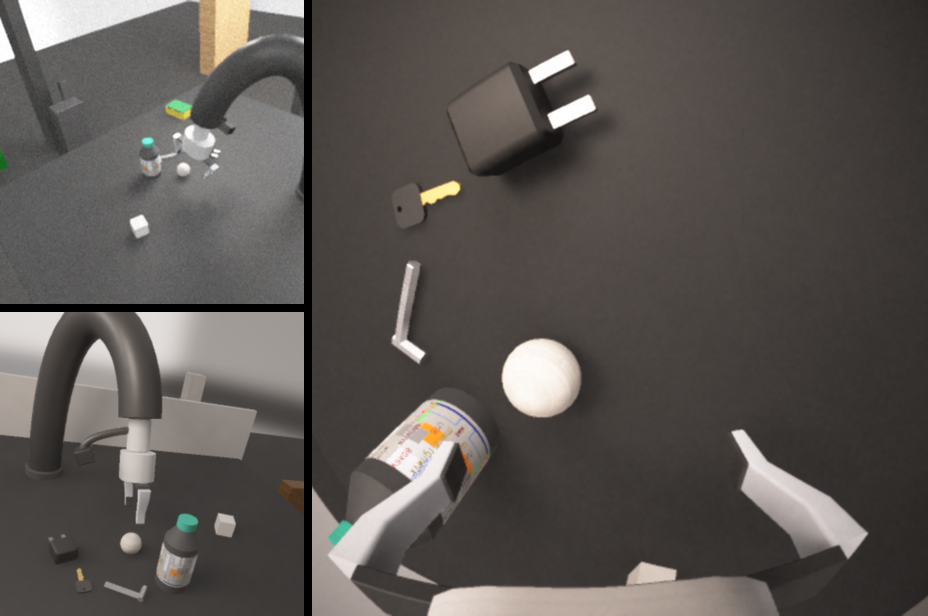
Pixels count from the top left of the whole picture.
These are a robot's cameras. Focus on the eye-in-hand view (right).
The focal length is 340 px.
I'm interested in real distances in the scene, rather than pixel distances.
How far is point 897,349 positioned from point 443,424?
0.828 feet

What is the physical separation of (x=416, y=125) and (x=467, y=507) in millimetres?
307

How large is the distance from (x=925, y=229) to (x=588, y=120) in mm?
166

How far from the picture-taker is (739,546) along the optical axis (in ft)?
0.69

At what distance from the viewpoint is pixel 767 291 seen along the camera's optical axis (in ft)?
0.47

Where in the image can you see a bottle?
[414, 453]

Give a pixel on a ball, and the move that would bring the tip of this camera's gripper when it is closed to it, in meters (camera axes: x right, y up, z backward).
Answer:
(542, 378), offset (-0.024, 0.025, -0.024)

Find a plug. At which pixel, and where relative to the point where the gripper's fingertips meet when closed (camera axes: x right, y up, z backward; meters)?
(513,117), offset (-0.030, 0.126, 0.006)

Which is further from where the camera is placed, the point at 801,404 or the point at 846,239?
the point at 801,404

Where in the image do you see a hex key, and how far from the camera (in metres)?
(407, 313), 0.177 metres

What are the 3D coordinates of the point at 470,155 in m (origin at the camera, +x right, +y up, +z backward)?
(-0.058, 0.061, -0.118)

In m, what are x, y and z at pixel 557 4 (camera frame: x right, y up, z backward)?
(-0.025, 0.137, -0.110)

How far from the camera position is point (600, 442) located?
0.19 meters

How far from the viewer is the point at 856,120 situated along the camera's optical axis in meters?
0.11

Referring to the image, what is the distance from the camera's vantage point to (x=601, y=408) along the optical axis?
7.16 inches

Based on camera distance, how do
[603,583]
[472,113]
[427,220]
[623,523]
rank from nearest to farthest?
[472,113]
[427,220]
[623,523]
[603,583]

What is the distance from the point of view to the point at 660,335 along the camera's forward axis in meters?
0.16

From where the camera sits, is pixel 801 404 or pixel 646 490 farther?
pixel 646 490

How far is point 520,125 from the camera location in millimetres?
111

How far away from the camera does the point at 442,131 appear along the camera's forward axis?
0.461ft

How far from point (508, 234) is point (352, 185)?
121 millimetres
